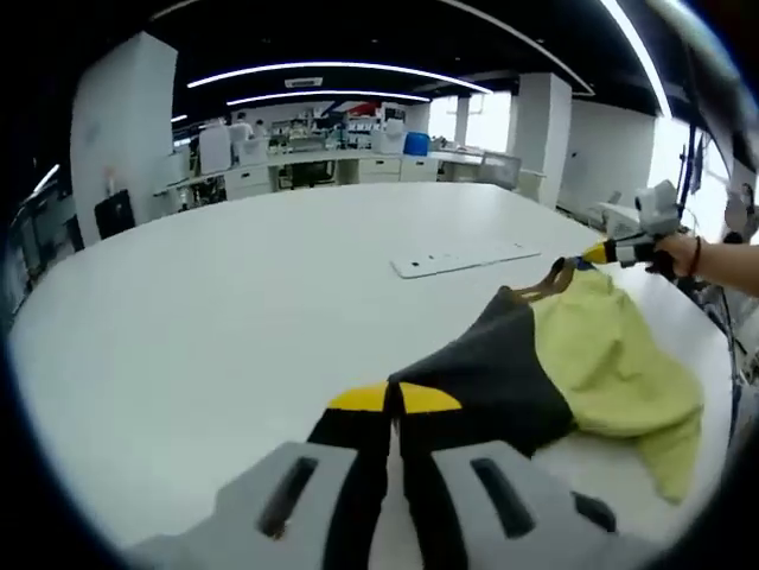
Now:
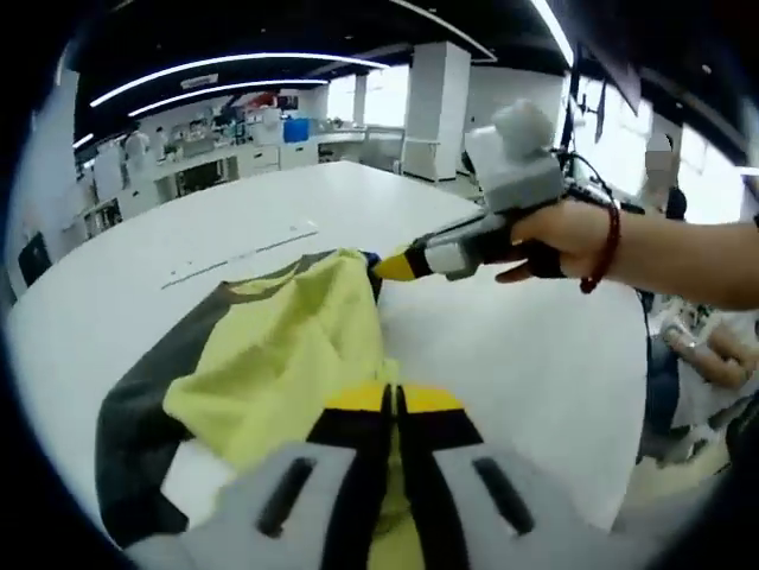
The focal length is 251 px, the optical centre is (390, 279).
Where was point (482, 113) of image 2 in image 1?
[581, 148]
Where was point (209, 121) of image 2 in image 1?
[309, 123]
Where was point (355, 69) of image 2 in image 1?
[458, 90]
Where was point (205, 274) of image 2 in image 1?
[462, 273]
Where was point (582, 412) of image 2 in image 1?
out of view
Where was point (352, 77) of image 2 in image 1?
[454, 98]
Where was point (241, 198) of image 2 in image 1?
[425, 202]
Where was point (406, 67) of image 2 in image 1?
[508, 94]
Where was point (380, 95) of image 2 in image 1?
[481, 119]
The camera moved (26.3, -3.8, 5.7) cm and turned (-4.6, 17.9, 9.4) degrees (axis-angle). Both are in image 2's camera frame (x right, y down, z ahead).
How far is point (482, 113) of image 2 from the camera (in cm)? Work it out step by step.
In image 1: (581, 148)
Lens distortion: too large to triangulate
Depth by eye ≈ 391.4 cm
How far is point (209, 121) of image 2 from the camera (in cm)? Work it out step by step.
In image 1: (309, 123)
Lens distortion: too large to triangulate
Depth by eye ≈ 387.8 cm
